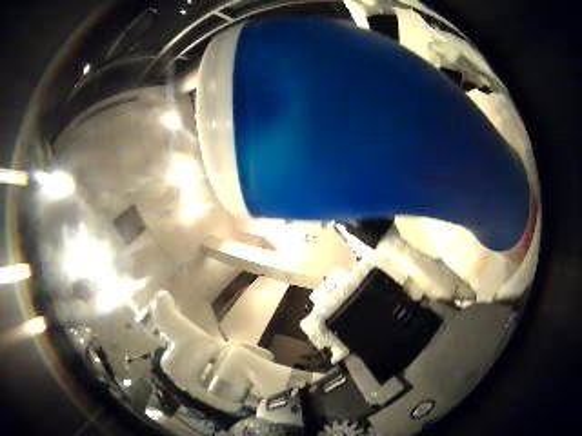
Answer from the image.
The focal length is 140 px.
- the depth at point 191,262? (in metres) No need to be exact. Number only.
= 2.8
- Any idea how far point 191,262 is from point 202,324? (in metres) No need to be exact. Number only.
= 2.0
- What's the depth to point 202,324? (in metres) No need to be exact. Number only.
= 2.8
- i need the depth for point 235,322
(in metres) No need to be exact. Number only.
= 2.9
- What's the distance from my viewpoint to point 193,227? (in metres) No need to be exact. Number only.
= 2.8
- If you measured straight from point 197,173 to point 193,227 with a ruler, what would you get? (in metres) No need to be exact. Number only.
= 1.2
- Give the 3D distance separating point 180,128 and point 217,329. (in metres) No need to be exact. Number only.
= 5.4
